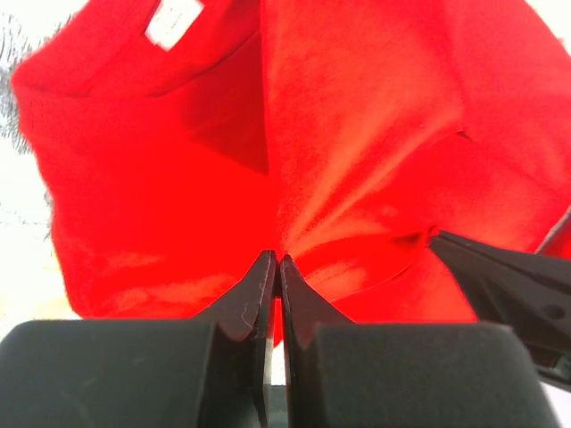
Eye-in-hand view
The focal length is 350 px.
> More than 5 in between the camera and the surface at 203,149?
Yes
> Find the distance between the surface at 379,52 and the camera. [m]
About 0.226 m
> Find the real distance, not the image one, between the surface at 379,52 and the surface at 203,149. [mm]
About 130 mm
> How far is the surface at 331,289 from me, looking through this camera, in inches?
About 12.0 in
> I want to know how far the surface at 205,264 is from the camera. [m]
About 0.257 m
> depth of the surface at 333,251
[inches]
About 11.8 in
